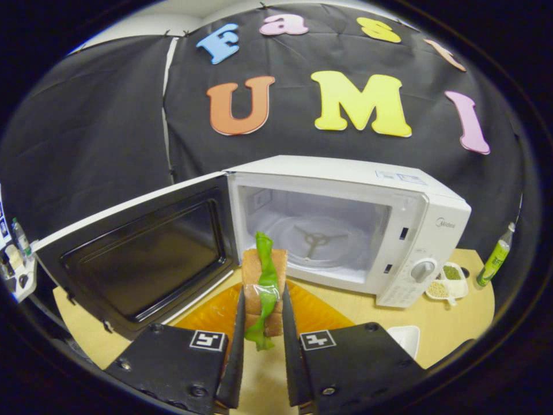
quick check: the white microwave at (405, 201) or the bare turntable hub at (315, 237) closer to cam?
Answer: The white microwave.
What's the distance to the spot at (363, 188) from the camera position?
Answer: 25cm.
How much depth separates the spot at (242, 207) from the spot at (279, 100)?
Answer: 17cm.
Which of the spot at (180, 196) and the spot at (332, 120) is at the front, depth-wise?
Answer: The spot at (180, 196).
